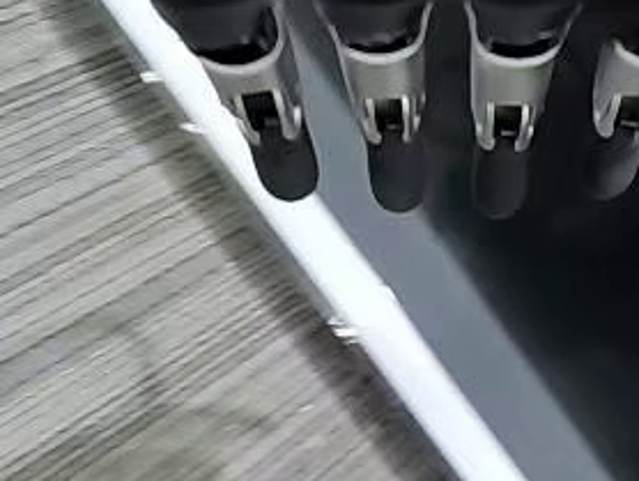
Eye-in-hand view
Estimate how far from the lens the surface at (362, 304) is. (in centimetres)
Somewhere near 51.5 centimetres.
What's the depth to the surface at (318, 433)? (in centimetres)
63.1 centimetres, roughly.
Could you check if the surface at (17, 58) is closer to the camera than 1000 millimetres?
yes
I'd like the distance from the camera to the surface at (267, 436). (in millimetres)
Maybe 621 millimetres.
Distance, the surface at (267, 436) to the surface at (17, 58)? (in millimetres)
That's roughly 360 millimetres.
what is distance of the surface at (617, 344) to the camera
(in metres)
About 0.553 metres from the camera.
